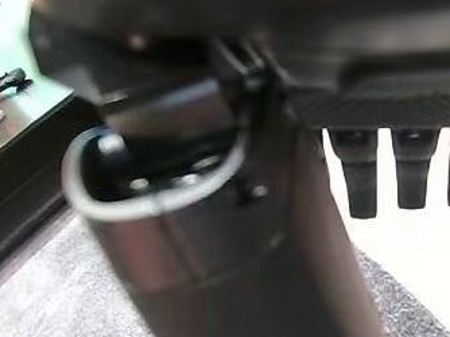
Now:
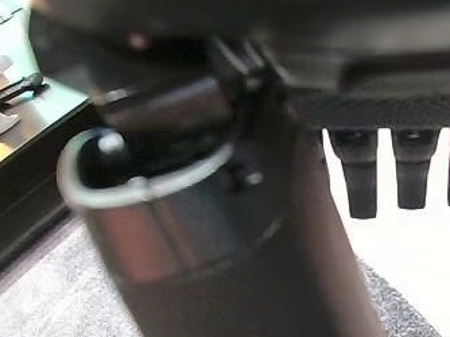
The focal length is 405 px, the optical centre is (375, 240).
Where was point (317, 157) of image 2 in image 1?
on the gripper
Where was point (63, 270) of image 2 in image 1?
[56, 265]
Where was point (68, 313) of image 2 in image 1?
[63, 308]
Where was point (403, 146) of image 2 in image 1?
on the gripper
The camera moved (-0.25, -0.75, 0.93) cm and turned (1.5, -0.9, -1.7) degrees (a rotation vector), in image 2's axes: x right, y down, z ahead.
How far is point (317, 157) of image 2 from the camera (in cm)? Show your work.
Match in image 1: it moves with the camera, so can't triangulate
Estimated depth: about 6.7 cm
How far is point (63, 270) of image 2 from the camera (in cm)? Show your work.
Match in image 1: (56, 265)
Lens distortion: small
Without the rotation = (56, 265) rotated by (-1.5, 0.9, 1.7) degrees = (65, 266)
Disparity in y = 266 - 270 = -4 px, too small to triangulate
Estimated depth: about 92.3 cm
